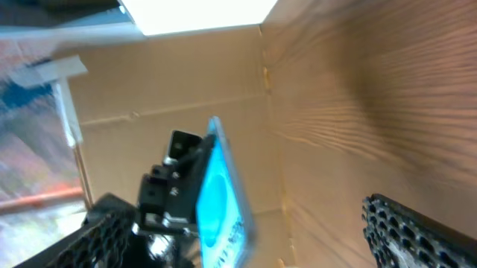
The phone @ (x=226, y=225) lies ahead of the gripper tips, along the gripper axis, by 4.2 cm.
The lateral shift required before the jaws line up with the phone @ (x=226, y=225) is 0.6 cm left.
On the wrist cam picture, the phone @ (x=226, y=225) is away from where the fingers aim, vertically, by 4.6 cm down.
